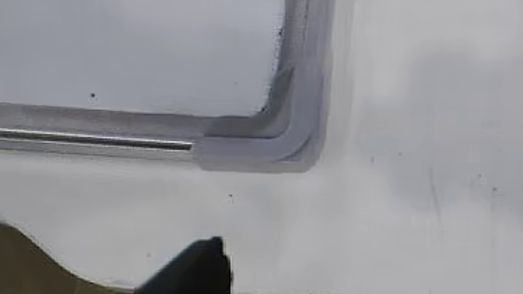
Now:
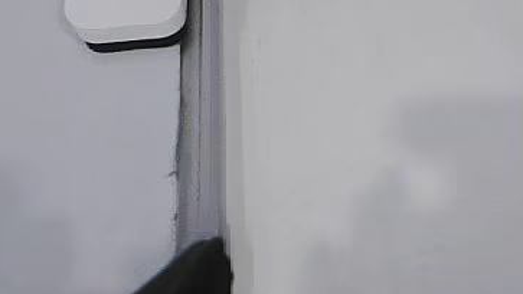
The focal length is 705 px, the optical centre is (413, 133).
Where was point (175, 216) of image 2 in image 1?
[279, 32]
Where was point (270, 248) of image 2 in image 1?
[373, 84]
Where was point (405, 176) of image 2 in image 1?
out of view
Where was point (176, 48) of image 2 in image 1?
out of view
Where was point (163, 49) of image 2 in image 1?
out of view
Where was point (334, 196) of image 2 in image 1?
[449, 41]
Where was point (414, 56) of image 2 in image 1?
out of view
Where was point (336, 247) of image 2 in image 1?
[442, 97]
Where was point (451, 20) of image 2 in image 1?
out of view
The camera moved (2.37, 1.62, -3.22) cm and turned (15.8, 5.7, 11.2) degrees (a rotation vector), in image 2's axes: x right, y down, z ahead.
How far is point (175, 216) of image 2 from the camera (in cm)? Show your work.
In image 1: (279, 32)
Lens distortion: small
Corrected for the turn = (279, 32) rotated by (-15.8, -5.7, -11.2) degrees = (206, 262)
Parallax in y = 262 - 216 = 46 px
Pixels from centre = 262 - 133 = 129 px
Depth = (focal length * move down - pixels from centre * move ahead) / parallax = (705 * 1.62 - 129 * (-3.22)) / 46 = (1142.1 - (-415.38)) / 46 = 1557.48 / 46 = 33.9 cm
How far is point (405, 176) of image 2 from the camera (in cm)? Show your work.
In image 1: out of view, so can't triangulate
Depth ≈ 36.2 cm
